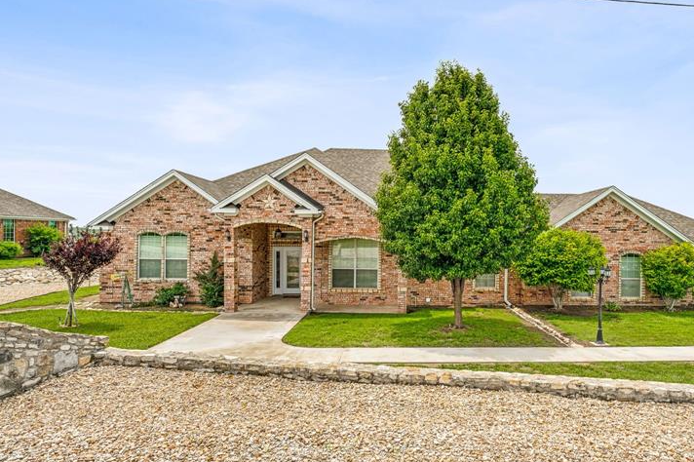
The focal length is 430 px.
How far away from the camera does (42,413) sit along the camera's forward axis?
7.43 meters

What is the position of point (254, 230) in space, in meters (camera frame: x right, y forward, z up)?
(-3.40, 17.18, 0.01)

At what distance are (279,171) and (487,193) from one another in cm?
894

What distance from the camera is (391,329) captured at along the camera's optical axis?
40.4ft

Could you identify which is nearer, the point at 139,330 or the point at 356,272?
the point at 139,330

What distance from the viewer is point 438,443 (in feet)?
18.2

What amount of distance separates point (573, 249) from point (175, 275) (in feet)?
49.7

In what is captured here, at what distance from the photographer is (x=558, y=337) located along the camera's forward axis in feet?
36.5

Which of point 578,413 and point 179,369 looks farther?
point 179,369

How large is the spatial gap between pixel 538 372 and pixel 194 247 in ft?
45.4

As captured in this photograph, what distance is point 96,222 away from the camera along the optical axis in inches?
706

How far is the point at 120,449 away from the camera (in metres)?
6.04

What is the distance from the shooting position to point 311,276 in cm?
1551

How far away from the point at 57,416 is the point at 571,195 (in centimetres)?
2090

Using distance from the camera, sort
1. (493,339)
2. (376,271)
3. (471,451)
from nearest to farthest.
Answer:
(471,451)
(493,339)
(376,271)

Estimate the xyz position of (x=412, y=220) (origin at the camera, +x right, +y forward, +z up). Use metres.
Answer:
(1.86, 11.53, 0.28)

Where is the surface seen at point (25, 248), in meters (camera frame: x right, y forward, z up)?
(-22.71, 34.44, -1.26)

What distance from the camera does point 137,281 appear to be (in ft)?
59.0

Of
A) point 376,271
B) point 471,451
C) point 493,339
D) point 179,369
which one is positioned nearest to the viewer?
point 471,451

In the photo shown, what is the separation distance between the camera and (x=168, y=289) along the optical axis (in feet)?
56.7

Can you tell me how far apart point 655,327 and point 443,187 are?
8.14m

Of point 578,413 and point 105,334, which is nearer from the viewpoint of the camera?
point 578,413

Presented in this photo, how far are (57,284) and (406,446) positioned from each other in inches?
954
